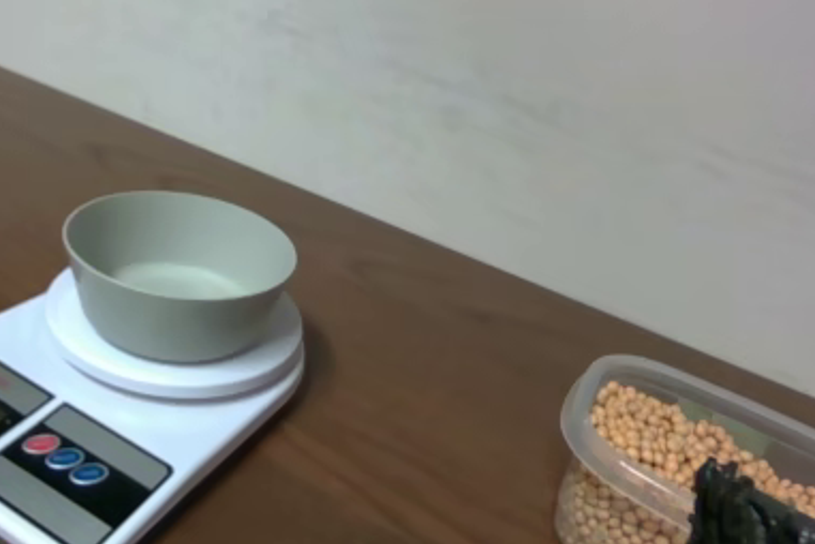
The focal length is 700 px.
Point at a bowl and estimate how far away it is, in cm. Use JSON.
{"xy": [180, 262], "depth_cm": 41.6}
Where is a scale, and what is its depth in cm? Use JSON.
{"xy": [86, 429], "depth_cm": 32.1}
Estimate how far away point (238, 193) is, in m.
0.650
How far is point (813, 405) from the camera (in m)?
0.556
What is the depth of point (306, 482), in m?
0.349
